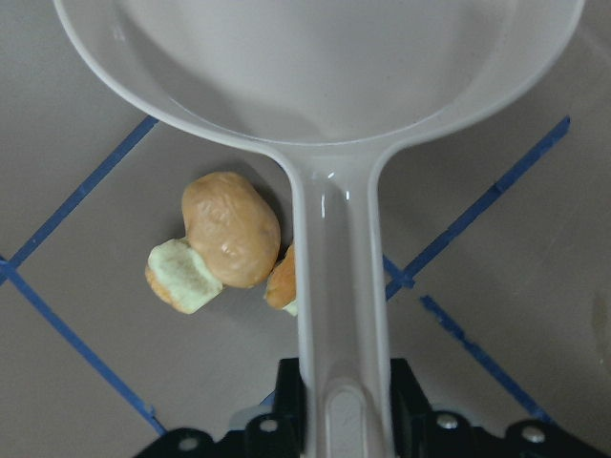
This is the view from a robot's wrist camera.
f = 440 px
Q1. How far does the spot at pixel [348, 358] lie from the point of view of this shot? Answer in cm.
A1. 14.1 cm, roughly.

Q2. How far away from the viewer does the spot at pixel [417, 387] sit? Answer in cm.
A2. Roughly 13.5 cm.

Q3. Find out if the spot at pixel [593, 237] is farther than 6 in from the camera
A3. Yes.

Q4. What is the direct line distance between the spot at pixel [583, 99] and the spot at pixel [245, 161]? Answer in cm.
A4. Somewhere around 27.2 cm.

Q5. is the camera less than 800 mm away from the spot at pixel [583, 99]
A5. Yes.

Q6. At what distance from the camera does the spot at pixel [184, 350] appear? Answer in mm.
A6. Roughly 376 mm from the viewpoint.

